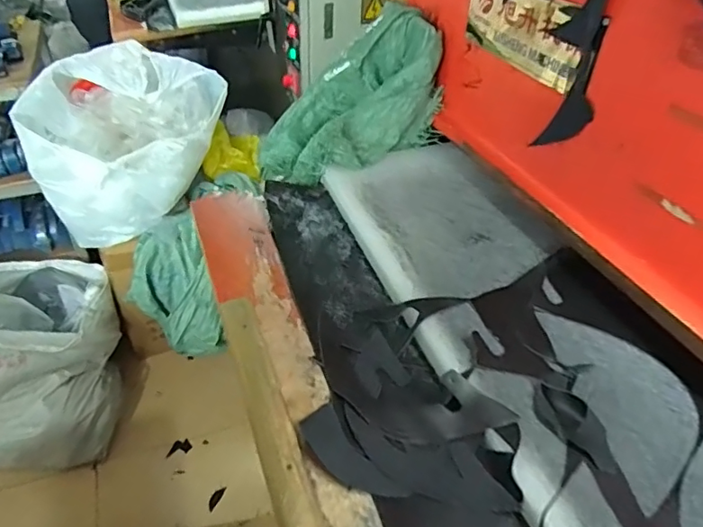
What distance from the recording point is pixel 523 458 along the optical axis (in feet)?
1.865

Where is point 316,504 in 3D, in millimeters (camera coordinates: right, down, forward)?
(-37, 239, 534)

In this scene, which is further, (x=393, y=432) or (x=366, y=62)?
(x=366, y=62)

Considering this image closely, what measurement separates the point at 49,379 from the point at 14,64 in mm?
926

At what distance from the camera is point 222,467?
158.7cm

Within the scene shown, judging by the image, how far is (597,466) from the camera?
0.571 m

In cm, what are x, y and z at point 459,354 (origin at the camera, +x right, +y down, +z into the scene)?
(12.6, 11.0, 67.2)

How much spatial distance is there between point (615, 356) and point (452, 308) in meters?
0.191

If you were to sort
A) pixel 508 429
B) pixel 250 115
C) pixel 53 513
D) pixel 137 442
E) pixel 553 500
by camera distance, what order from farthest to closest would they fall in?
pixel 250 115
pixel 137 442
pixel 53 513
pixel 508 429
pixel 553 500

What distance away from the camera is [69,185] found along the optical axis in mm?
1337

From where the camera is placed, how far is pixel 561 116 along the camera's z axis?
2.483ft

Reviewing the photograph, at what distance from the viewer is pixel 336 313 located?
2.486 ft

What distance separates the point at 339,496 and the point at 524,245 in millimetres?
470

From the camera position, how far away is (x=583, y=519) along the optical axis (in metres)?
0.531

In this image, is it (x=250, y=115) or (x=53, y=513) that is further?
(x=250, y=115)

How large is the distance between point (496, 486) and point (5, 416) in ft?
4.543

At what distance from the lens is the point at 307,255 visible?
850mm

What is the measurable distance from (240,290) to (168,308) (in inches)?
37.61

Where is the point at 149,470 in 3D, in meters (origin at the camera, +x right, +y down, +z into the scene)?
(-0.604, 0.619, 1.554)

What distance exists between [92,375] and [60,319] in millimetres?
211

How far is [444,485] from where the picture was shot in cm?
57.3

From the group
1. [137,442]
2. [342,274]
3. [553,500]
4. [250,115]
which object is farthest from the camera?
[250,115]
